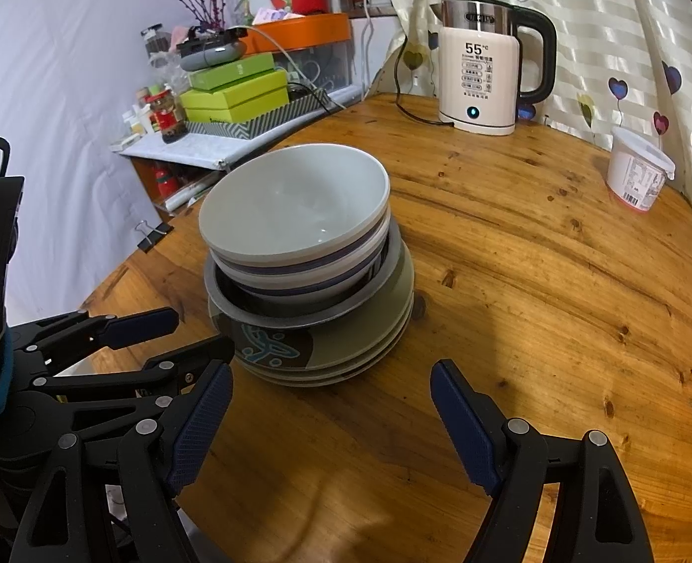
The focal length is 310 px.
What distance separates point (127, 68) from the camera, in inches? 25.5 in or so.
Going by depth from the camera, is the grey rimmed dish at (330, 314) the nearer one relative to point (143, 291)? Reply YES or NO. YES.
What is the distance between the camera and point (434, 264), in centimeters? Somewhere near 25.0 cm.
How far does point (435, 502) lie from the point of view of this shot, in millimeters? Around 134 mm.
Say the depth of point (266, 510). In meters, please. Point (266, 510) sits about 0.139 m away.
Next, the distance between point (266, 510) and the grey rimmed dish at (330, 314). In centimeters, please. I get 12.5 cm.
